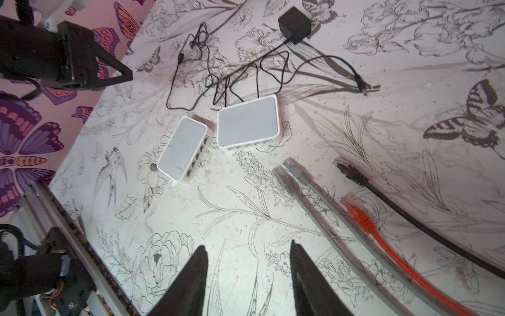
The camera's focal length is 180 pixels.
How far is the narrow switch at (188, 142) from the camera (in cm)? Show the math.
Physical size ≈ 10.4 cm
Opposite edges: (170, 178), (200, 122)
Apparent size = √((200 - 170)² + (178 - 122)²) = 64 px
Distance = focal length × physical size / apparent size = 180 × 10.4 / 64 = 29.2 cm
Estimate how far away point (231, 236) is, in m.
0.260
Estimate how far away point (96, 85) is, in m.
0.256
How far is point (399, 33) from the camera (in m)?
0.258
